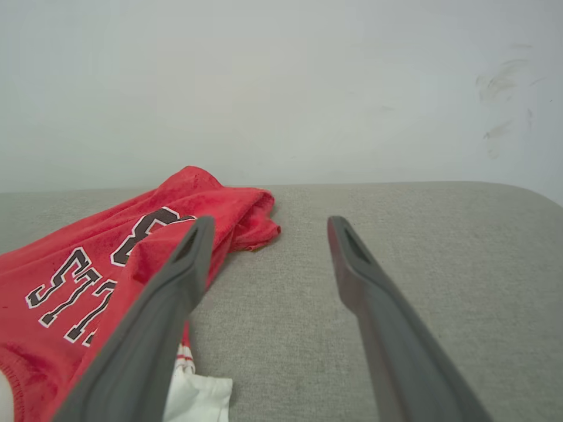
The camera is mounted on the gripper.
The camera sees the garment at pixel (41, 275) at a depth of 10.5in.
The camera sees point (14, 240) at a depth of 13.3in.
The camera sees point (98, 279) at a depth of 10.5in.
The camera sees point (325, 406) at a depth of 7.1in.
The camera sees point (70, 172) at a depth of 24.7in.
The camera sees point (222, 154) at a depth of 23.2in.
